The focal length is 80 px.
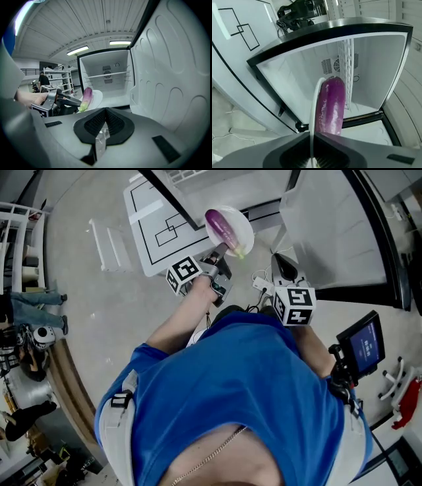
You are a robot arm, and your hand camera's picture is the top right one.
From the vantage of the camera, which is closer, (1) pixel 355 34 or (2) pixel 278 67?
(1) pixel 355 34

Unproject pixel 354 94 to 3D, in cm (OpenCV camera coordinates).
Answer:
(21.2, 5.4, 45.8)

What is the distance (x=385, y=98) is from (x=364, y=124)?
143 mm

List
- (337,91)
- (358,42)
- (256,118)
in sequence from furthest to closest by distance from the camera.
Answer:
(358,42) → (256,118) → (337,91)

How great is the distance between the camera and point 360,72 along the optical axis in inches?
17.21

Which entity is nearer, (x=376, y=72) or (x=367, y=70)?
(x=376, y=72)

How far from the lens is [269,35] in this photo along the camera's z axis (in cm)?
34.8

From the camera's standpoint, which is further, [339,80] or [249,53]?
[249,53]

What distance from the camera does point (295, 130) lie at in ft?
1.315

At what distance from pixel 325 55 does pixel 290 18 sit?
2.106 m

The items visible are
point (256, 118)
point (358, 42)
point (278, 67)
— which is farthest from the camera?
point (358, 42)

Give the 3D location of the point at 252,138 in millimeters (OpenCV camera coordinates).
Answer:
(-460, 382, 425)

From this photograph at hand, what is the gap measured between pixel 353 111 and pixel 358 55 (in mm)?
265

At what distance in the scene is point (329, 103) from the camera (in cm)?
11.7

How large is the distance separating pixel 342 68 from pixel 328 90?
267mm

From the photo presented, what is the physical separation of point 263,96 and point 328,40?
25.9 centimetres

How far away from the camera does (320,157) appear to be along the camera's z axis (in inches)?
3.22

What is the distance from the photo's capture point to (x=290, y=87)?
349mm

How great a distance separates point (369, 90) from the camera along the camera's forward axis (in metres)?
0.407

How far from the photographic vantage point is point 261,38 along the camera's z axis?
11.36 inches

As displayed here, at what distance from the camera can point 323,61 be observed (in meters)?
0.395

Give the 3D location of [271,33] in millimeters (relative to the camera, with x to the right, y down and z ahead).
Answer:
(-229, -268, 370)
